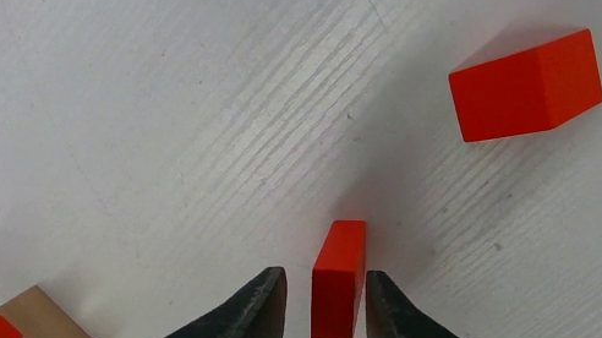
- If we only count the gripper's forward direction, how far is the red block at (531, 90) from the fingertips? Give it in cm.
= 4.1
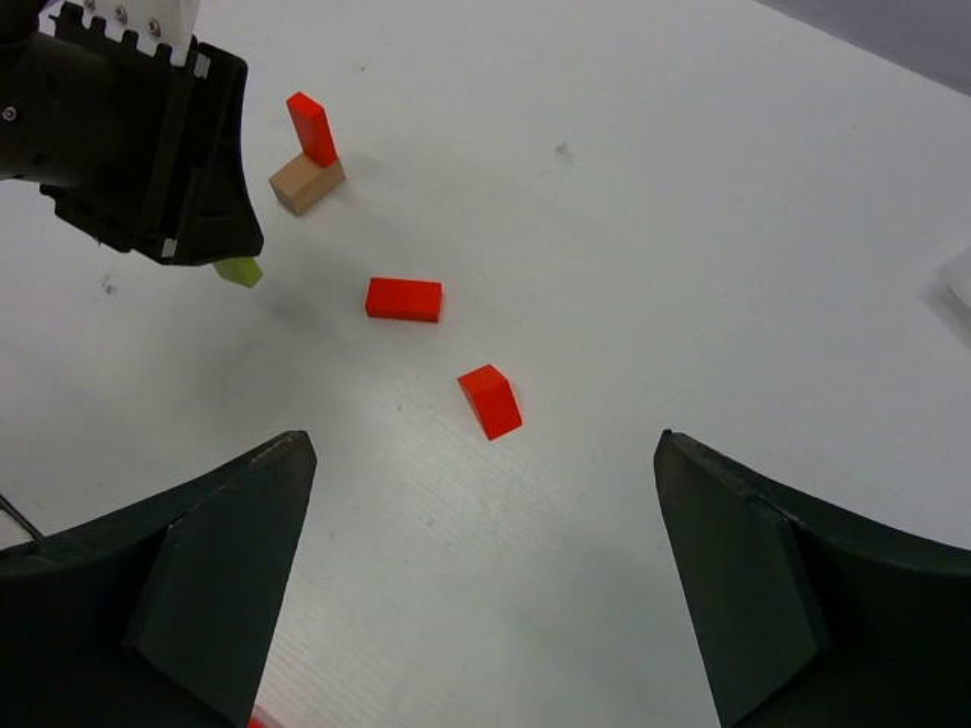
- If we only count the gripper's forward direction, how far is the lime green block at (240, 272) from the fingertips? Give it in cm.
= 20.1
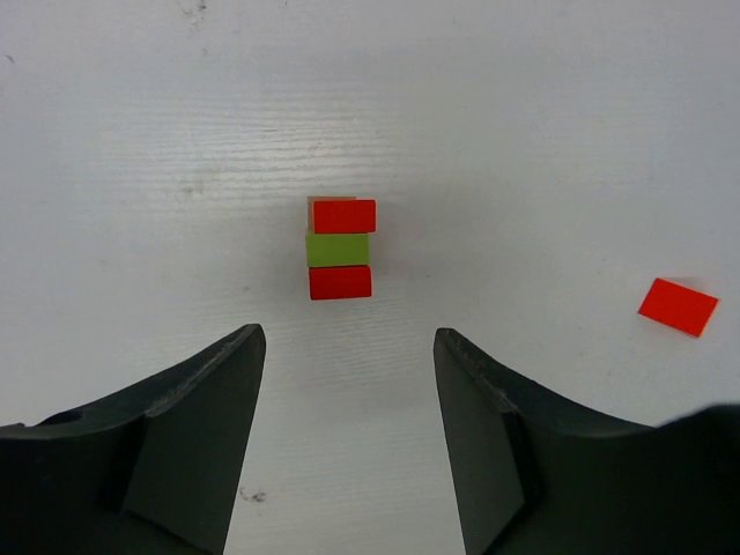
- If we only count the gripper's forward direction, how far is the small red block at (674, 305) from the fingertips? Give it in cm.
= 8.0
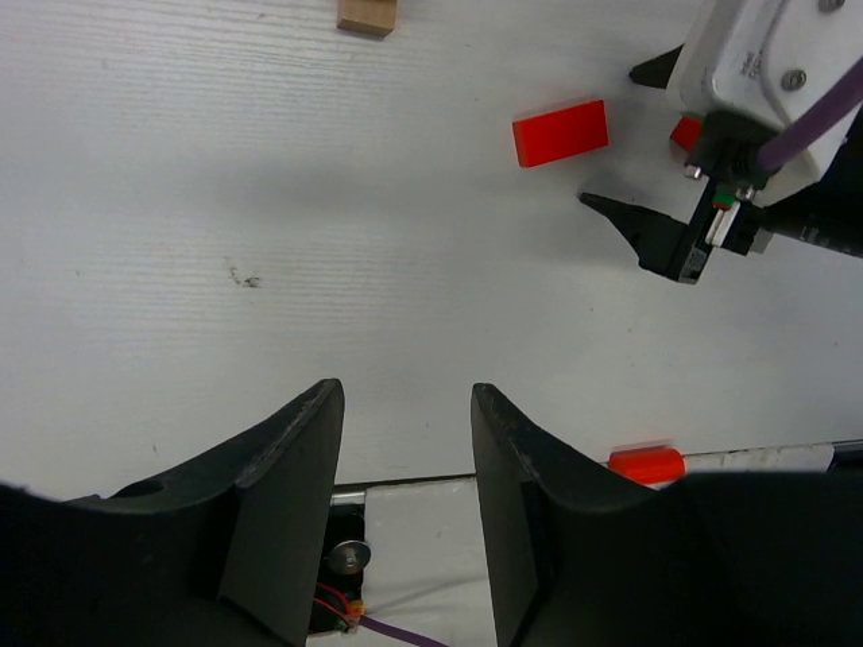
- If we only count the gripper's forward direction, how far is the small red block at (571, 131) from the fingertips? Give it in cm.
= 19.4
